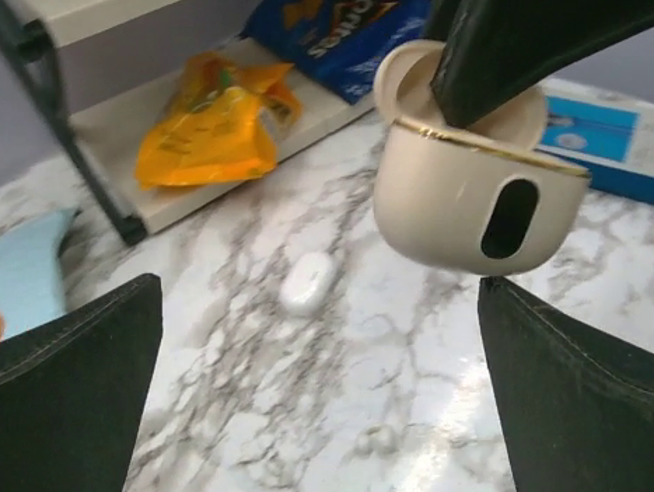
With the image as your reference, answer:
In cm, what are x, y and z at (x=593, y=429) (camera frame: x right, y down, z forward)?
(4.1, 2.8, 8.4)

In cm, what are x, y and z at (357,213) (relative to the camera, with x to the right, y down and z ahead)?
(3.2, -3.3, 55.6)

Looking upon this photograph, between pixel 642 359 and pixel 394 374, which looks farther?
pixel 394 374

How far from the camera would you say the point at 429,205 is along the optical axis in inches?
4.43

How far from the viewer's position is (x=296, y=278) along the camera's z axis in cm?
48.1

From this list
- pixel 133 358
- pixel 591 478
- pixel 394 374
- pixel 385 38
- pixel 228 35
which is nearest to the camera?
pixel 591 478

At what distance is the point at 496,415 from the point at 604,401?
1.150ft

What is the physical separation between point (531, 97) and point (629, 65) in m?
0.64

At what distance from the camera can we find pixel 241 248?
21.35 inches

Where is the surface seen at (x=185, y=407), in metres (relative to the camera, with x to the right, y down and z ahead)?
(-0.110, 0.125, 0.437)

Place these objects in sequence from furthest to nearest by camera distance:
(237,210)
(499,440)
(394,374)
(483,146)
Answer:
(237,210) > (394,374) > (499,440) > (483,146)

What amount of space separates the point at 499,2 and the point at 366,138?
1.716 feet

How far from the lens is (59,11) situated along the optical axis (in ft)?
1.32

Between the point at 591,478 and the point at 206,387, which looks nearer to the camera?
the point at 591,478

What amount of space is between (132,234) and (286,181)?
16.8 centimetres

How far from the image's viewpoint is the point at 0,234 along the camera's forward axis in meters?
0.59

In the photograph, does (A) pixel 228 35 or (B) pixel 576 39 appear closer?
(B) pixel 576 39

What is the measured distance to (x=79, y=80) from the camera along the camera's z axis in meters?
0.66

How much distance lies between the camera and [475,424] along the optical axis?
15.84 inches

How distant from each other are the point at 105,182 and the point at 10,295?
0.611 ft

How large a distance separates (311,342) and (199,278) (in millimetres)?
133

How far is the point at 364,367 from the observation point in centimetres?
44.2

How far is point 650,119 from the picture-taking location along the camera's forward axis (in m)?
0.56
